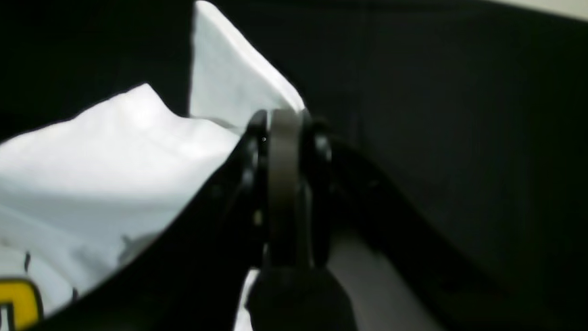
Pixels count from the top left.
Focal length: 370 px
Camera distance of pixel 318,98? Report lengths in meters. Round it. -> Approx. 0.33 meters
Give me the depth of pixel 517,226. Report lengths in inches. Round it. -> Approx. 13 inches
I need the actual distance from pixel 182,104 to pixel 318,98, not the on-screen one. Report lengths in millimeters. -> Approx. 120 millimeters
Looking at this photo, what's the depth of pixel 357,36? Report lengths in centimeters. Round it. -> Approx. 36 centimeters
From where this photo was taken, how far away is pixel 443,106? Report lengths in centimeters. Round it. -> Approx. 35 centimeters
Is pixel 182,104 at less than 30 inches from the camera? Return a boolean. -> True
